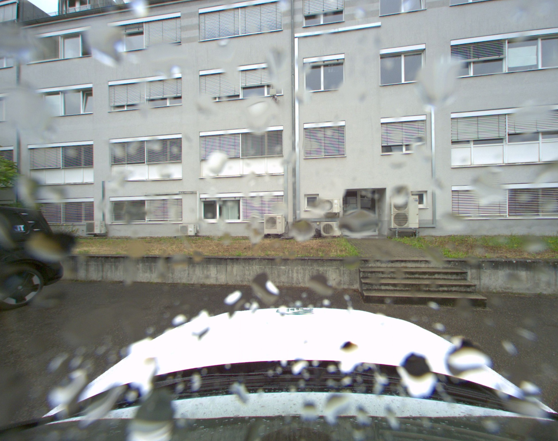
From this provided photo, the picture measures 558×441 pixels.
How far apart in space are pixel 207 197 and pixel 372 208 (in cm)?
924

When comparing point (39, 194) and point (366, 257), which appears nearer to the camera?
point (366, 257)

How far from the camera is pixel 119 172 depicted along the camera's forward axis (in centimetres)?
1284

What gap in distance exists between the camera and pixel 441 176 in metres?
9.36

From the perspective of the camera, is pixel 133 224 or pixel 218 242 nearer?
pixel 218 242

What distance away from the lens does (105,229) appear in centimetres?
1257

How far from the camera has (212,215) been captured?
13820 mm

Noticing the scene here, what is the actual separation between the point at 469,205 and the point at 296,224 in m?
7.45

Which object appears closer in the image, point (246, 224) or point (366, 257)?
point (366, 257)

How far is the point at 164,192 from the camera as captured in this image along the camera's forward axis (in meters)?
12.0

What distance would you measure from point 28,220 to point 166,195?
24.0ft

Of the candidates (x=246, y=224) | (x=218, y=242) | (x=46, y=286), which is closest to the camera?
(x=46, y=286)

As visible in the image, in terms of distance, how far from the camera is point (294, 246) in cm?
716

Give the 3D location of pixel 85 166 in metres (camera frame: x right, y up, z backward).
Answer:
(-10.78, 2.98, -13.42)

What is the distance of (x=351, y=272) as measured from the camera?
193 inches

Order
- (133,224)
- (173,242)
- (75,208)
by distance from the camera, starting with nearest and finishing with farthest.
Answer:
(173,242), (133,224), (75,208)

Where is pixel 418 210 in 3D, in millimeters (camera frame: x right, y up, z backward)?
(6093, 422, -9563)

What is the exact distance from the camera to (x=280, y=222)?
10.4 meters

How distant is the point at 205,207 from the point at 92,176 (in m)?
6.33

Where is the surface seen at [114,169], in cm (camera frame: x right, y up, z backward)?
(-879, 268, -1283)

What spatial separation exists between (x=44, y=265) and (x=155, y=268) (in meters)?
1.96

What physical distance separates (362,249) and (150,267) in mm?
5566

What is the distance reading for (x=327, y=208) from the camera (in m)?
9.95
